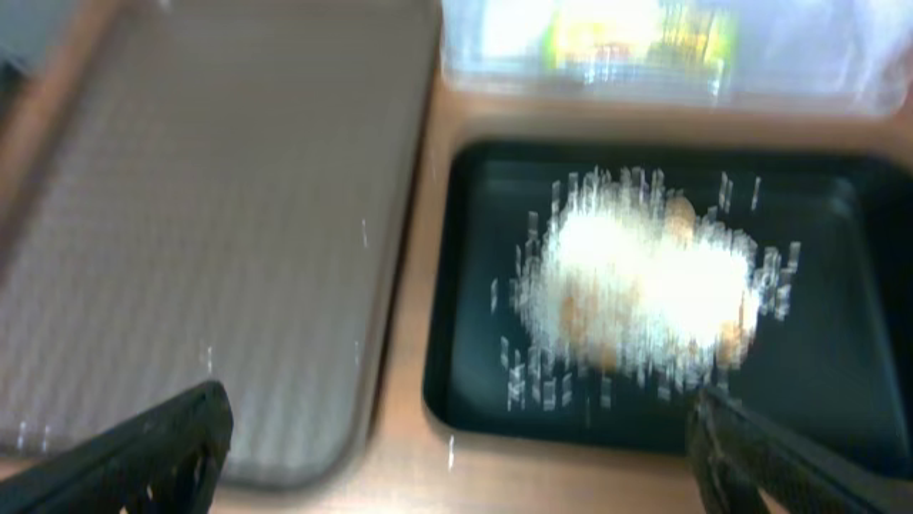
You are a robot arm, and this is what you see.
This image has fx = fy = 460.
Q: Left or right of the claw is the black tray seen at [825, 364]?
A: Right for the black tray seen at [825, 364].
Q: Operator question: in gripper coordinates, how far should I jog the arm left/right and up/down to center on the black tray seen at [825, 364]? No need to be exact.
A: Shift 8 in to the right and 4 in down.
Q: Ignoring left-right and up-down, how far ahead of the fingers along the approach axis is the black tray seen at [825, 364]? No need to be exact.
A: Still 6 in.
